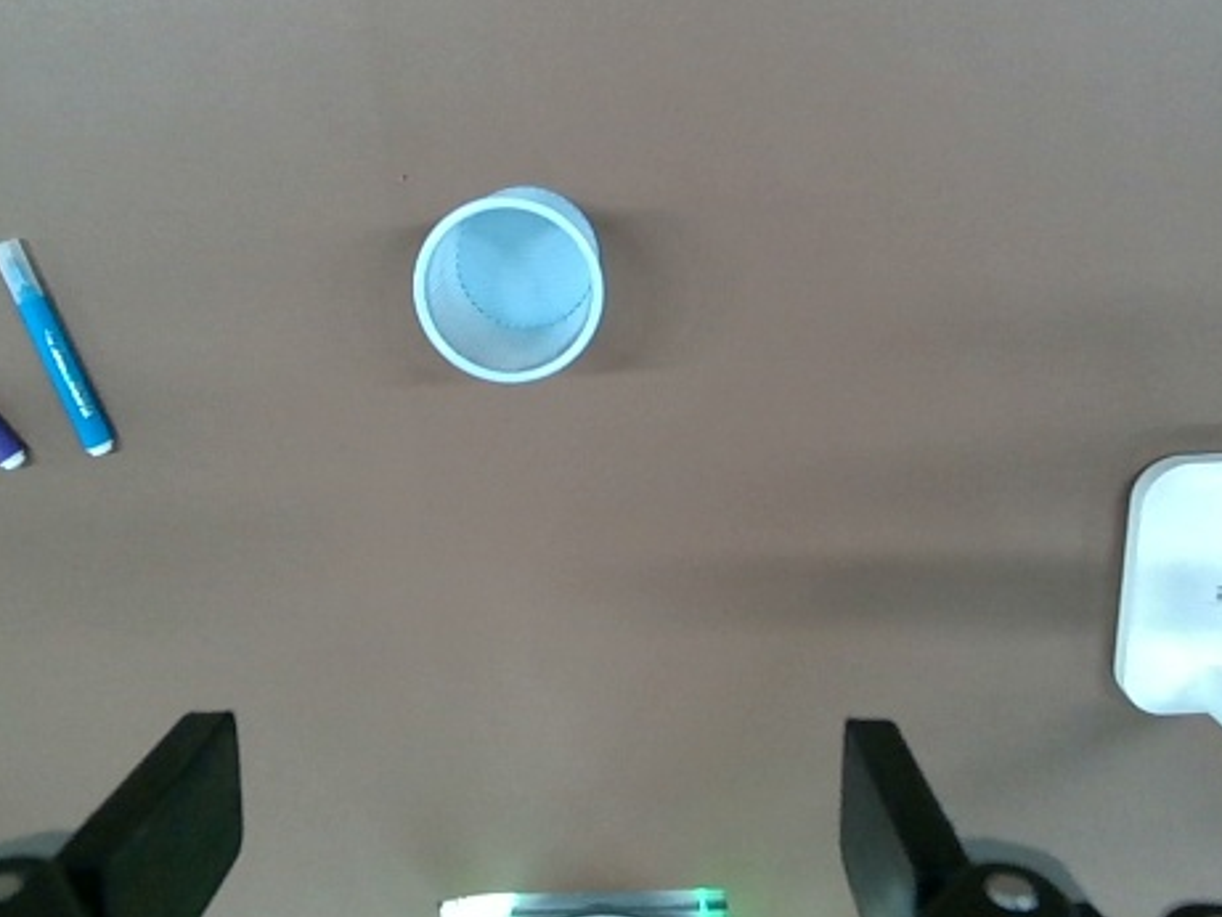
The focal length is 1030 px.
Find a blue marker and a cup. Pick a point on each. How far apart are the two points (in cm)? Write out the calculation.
Blue marker: at (46, 332), depth ≈ 58.8 cm
Cup: at (504, 271), depth ≈ 57.2 cm
Offset in the image plane ≈ 26.9 cm
Depth offset = 58.8 − 57.2 = 1.6 cm
Straight-line distance = √(offset in the image plane² + depth offset²) = √(26.9² + 1.6²) = 26.9 cm
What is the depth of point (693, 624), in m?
0.641
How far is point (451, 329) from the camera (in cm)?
51.7
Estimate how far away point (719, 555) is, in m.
0.629
